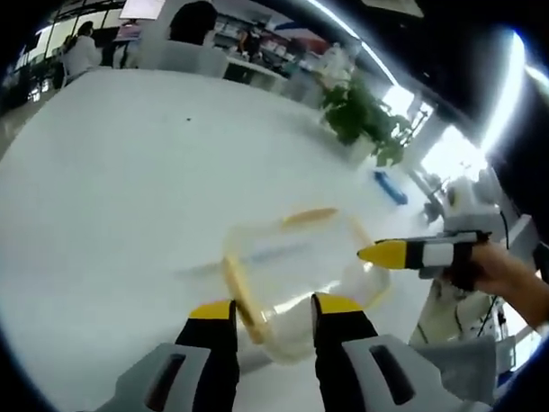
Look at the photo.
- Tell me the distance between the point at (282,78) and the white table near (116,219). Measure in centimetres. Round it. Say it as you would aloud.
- Two hundred ninety-five centimetres.
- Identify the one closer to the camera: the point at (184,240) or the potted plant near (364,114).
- The point at (184,240).
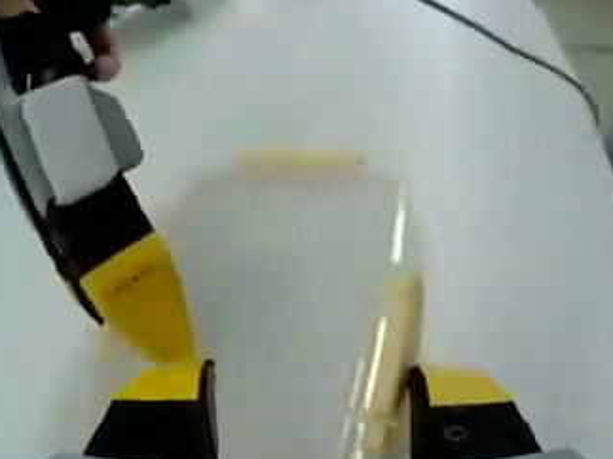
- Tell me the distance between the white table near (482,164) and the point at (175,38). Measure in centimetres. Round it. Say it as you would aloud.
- Forty-nine centimetres.
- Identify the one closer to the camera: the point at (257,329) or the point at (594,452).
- The point at (594,452).
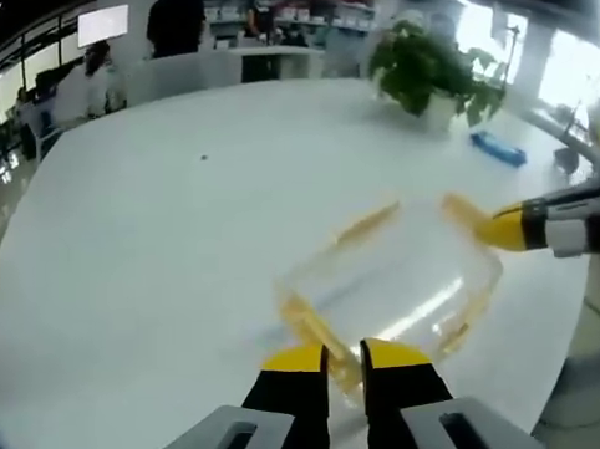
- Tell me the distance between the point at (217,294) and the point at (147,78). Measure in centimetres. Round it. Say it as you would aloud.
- Ninety centimetres.
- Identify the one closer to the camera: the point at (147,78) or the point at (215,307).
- The point at (215,307).
